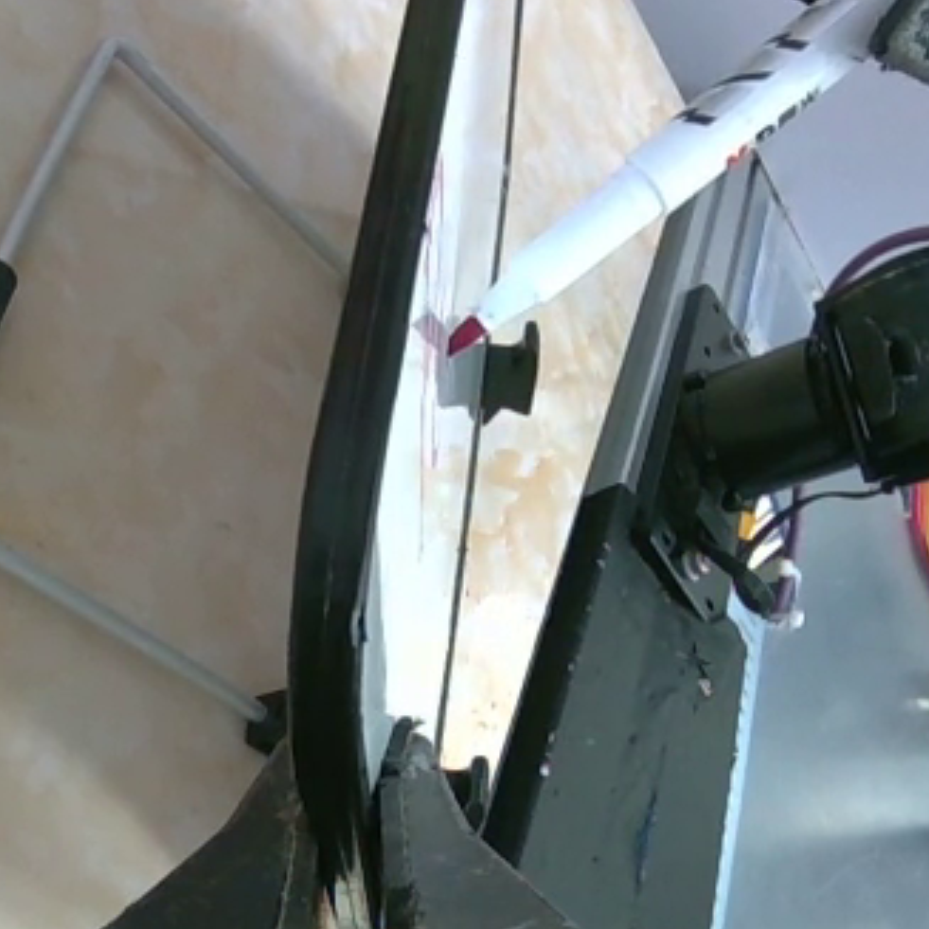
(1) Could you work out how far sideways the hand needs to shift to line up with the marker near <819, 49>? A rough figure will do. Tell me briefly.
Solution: 6 cm to the right.
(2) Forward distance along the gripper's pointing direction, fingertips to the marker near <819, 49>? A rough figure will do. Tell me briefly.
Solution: Something like 7 cm.
